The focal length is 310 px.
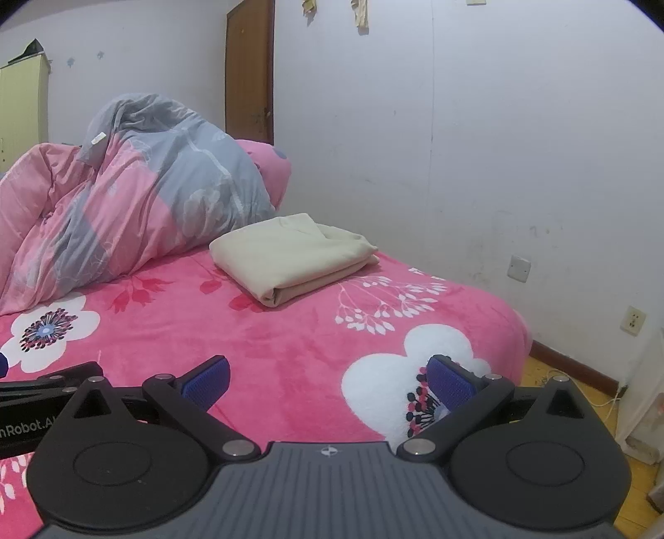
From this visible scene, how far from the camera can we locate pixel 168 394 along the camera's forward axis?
7.5 centimetres

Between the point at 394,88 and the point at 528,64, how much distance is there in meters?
0.61

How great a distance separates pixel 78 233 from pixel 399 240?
4.105 feet

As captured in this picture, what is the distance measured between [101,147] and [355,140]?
117.1 cm

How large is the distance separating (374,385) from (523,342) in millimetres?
311

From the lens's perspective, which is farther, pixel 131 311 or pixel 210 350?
pixel 131 311

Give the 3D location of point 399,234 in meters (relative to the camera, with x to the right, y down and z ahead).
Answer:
(0.322, -0.236, 1.389)

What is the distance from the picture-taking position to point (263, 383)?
316 mm

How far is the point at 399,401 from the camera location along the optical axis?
1.002 feet

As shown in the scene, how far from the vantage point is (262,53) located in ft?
5.49

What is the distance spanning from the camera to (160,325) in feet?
1.34

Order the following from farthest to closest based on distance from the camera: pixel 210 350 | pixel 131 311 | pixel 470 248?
pixel 470 248
pixel 131 311
pixel 210 350

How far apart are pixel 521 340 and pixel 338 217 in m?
1.34

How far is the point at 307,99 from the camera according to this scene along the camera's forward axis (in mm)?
1561

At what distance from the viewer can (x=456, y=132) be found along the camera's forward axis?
1020 mm

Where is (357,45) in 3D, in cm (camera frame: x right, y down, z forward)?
(13.8, -117.2, 117.7)

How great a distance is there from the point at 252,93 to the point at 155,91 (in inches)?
34.62

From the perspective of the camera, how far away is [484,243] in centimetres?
109.5

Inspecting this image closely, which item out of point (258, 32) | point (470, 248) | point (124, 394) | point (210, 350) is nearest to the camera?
point (124, 394)

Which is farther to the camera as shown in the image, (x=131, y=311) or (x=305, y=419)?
(x=131, y=311)

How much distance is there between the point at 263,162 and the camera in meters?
0.75

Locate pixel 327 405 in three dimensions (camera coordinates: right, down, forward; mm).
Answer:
(-2, 118, 292)
